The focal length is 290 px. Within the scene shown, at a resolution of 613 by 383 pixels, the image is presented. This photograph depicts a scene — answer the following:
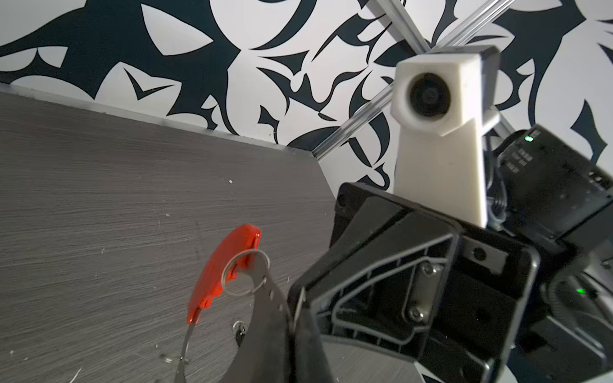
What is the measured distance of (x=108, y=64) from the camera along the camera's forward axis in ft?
1.344

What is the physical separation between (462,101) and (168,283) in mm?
395

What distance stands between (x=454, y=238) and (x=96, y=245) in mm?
385

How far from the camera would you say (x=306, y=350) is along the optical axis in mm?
77

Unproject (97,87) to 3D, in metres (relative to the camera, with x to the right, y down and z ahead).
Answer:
(-0.335, -0.157, 0.430)

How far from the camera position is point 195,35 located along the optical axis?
43.8 cm

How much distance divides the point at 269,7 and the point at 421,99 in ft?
1.367

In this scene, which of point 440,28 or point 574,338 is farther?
point 440,28

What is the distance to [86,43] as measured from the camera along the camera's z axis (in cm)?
37.1

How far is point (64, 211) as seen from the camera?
1.091 ft

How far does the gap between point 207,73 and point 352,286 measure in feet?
1.646

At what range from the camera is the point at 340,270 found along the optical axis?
0.382 ft

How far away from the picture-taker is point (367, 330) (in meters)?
0.131

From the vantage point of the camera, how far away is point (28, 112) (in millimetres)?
349

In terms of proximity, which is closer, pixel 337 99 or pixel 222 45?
pixel 222 45

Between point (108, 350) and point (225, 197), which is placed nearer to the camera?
point (108, 350)

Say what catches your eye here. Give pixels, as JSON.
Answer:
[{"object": "small silver split ring", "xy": [245, 273]}]

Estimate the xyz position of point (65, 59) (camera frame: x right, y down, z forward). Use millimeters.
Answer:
(-342, -175, 375)
